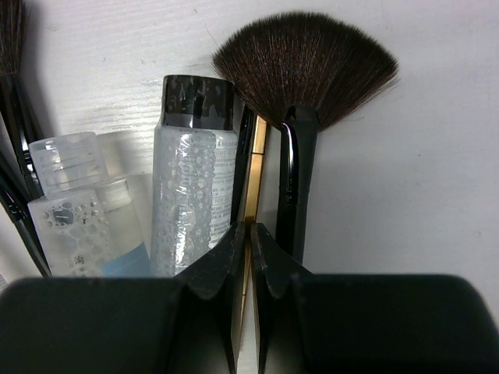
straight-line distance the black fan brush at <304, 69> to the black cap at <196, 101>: 4.8 centimeters.
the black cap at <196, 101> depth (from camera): 11.5 centimeters.
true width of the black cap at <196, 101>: 1.9 centimeters.
